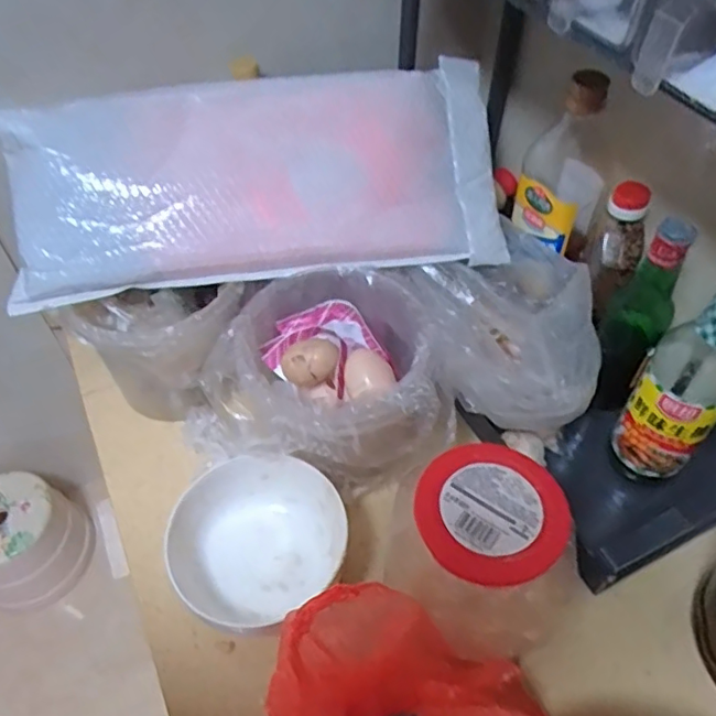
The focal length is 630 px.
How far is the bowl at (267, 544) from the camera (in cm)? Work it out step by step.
Edges: (163, 540), (348, 540)
Actual span: about 16.4 cm
Apparent span = 348 - 163 = 185 px
Depth = focal length * actual span / apparent span = 630 * 16.4 / 185 = 55.8 cm
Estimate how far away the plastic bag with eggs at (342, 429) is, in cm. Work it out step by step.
Edges: (186, 421), (456, 421)
Actual span: about 25.1 cm
Apparent span = 456 - 186 = 270 px
Depth = focal length * actual span / apparent span = 630 * 25.1 / 270 = 58.6 cm
